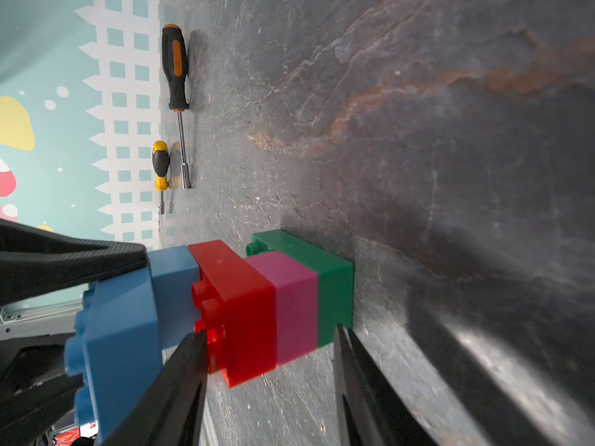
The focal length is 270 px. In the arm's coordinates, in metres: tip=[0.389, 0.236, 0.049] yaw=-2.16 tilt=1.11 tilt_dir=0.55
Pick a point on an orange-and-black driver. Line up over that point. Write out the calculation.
Orange-and-black driver: at (175, 67)
Where the gripper would land: (363, 328)
Offset right in the picture ≈ -0.290 m
Offset up in the picture ≈ 0.187 m
Picture right, in the arm's axes = (cos(yaw), sin(yaw)) = (cos(-2.16), sin(-2.16)) = (-0.556, -0.831)
Picture up, in the arm's axes = (-sin(yaw), cos(yaw)) = (0.831, -0.556)
Move = offset right · picture right + offset up · picture up = -0.290 · (-0.556, -0.831) + 0.187 · (0.831, -0.556) = (0.317, 0.137) m
Goal = tip + move = (0.389, 0.236) + (0.317, 0.137) = (0.706, 0.373) m
Length of the move = √(0.317² + 0.137²) = 0.345 m
Already lined up (within 0.02 m)? 0.345 ≥ 0.02, so no
